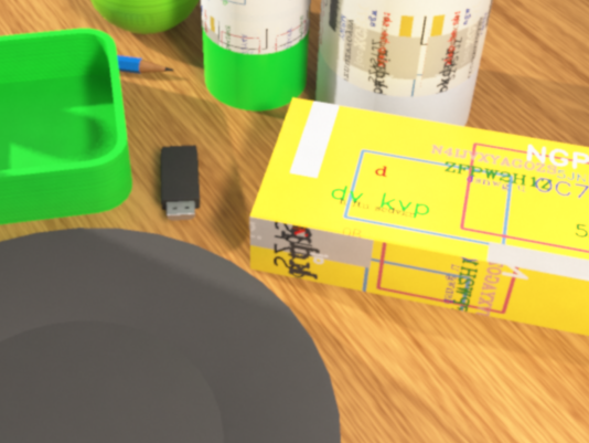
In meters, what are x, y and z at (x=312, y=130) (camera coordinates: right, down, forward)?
(0.009, -0.045, 0.495)

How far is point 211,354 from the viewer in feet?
1.439

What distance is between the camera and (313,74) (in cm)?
58.7

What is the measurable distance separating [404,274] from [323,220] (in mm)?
45

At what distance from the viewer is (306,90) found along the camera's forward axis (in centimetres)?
57.7

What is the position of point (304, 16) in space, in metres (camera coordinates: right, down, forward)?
(0.006, -0.111, 0.536)

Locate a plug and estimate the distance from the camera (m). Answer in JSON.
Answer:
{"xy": [180, 181], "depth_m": 0.510}

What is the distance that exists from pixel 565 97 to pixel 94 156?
27.1 centimetres

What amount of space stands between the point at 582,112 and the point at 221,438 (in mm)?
293

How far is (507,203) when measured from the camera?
464 millimetres

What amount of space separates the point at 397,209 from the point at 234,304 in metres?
0.087

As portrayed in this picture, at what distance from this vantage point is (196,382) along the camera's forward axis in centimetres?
43.2

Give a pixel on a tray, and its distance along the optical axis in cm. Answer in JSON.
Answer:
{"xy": [14, 127], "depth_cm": 54.3}

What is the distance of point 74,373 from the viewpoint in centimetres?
43.3

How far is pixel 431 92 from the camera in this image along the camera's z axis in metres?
0.513

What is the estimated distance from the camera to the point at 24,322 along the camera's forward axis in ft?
1.474
